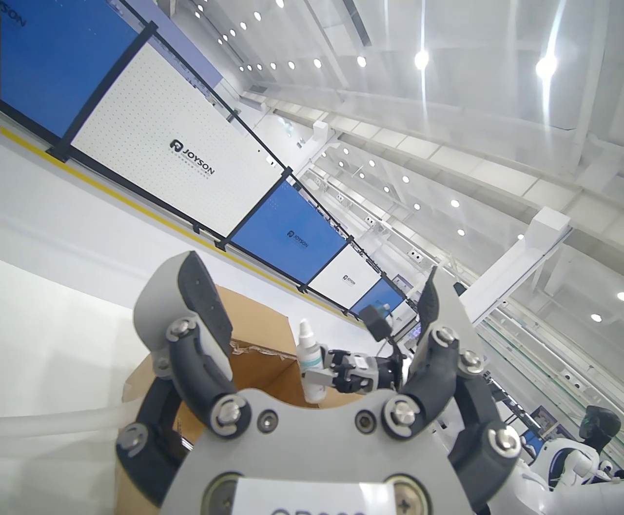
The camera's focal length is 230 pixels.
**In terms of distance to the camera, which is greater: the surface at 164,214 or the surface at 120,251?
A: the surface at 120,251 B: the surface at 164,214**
B

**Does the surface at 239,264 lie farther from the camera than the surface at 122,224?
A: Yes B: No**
A

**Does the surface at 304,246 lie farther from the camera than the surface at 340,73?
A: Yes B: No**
B

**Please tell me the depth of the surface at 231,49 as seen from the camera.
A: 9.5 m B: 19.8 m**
A

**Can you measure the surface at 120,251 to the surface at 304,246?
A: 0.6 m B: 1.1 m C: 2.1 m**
C

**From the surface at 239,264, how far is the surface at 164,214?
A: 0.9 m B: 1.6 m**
A

